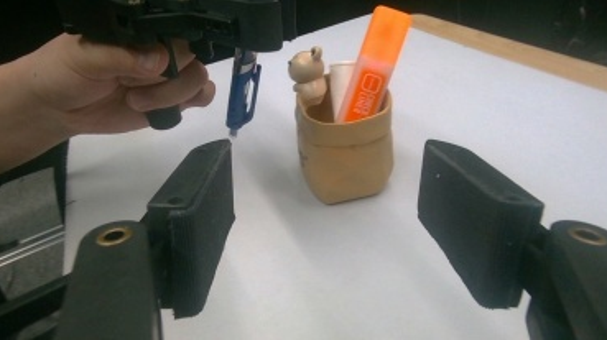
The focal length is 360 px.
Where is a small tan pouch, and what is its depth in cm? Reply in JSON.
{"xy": [346, 150], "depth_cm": 24.2}
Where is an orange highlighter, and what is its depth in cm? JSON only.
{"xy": [390, 23], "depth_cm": 24.2}
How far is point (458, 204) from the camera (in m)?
0.072
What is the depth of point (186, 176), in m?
0.083
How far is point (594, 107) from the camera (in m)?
0.338
